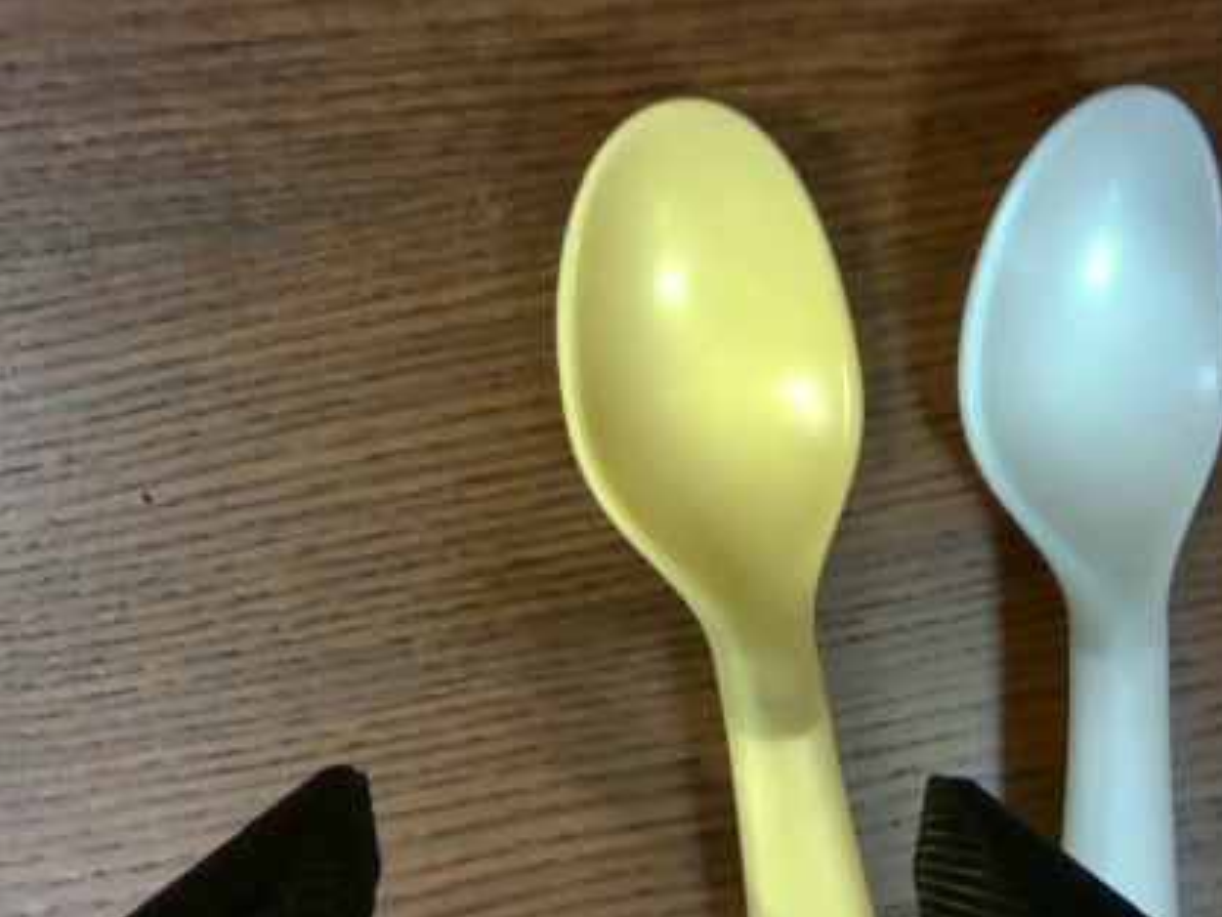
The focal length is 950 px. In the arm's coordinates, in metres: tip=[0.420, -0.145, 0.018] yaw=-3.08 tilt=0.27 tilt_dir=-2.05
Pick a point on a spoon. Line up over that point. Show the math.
Spoon: at (707, 367)
Spot straight below the gripper: (614, 697)
Gap right in the picture: about 0.009 m
Gap up in the picture: about 0.044 m
Picture right, in the arm's axes = (cos(yaw), sin(yaw)) = (cos(-3.08), sin(-3.08)) = (-0.998, -0.062)
Picture up, in the arm's axes = (-sin(yaw), cos(yaw)) = (0.062, -0.998)
Move = gap right * picture right + gap up * picture up = 0.009 * (-0.998, -0.062) + 0.044 * (0.062, -0.998) = (-0.006, -0.044) m
New position = tip + move = (0.420, -0.145) + (-0.006, -0.044) = (0.414, -0.189) m
Length of the move = sqrt((-0.006)^2 + (-0.044)^2) = 0.044 m
Lined up before the move (within 0.02 m)? 0.044 >= 0.02, so no
